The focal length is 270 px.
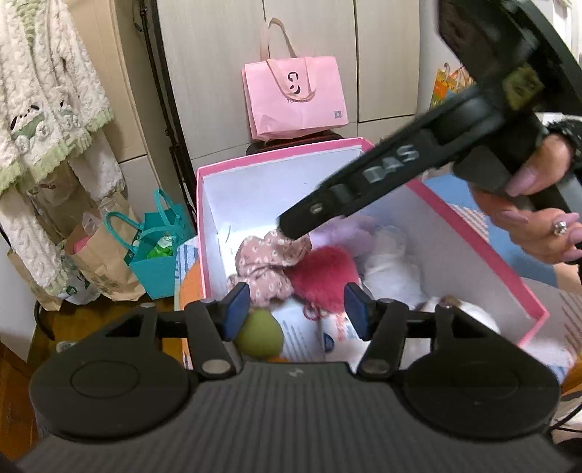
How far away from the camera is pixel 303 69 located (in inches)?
31.06

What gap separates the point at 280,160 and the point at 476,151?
0.228m

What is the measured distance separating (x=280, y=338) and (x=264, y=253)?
0.233ft

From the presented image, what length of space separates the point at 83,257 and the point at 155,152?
517mm

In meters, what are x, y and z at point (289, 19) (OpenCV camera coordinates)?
(-0.016, -0.696, 0.729)

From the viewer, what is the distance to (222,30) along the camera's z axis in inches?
27.16

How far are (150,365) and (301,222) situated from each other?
10.7cm

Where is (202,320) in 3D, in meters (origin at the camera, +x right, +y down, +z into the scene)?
(-0.032, 0.033, 0.086)

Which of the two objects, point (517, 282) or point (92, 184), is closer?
point (517, 282)

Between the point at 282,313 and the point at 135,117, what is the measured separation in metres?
0.967

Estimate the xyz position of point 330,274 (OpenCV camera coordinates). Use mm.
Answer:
(31, 43, 228)

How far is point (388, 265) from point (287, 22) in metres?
0.883

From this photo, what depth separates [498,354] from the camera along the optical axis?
2.09 inches

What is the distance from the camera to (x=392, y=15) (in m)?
0.806

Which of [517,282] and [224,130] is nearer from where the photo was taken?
[517,282]

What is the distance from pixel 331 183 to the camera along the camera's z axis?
123mm

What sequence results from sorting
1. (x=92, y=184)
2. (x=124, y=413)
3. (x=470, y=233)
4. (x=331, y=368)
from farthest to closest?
1. (x=92, y=184)
2. (x=470, y=233)
3. (x=331, y=368)
4. (x=124, y=413)

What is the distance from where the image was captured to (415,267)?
260 mm

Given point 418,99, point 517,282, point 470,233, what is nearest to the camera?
point 517,282

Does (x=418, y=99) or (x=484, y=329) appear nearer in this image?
(x=484, y=329)

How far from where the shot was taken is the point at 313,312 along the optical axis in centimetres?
25.4

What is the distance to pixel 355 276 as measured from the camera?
0.232 meters

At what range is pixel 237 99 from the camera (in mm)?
853
